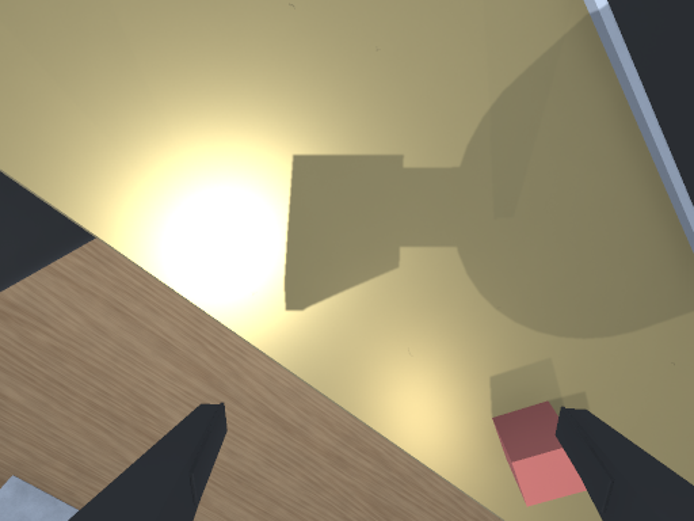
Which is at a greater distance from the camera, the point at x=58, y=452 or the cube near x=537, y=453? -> point at x=58, y=452
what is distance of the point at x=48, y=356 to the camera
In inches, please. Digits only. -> 39.2
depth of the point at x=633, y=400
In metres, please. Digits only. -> 0.173
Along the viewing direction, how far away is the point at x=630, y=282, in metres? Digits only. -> 0.155
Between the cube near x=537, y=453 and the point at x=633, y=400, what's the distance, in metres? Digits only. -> 0.052
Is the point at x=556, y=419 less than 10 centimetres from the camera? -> No.
